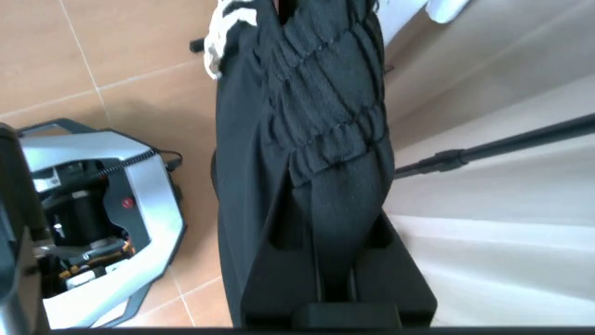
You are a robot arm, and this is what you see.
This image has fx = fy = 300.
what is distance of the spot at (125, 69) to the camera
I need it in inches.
Approx. 46.2 in
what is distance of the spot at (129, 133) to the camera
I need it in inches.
Approx. 44.8 in
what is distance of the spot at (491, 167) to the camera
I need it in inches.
Approx. 27.3 in
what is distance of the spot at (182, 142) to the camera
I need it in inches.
Approx. 46.5 in
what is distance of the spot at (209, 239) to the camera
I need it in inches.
Approx. 44.9 in
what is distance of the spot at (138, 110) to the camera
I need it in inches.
Approx. 45.7 in
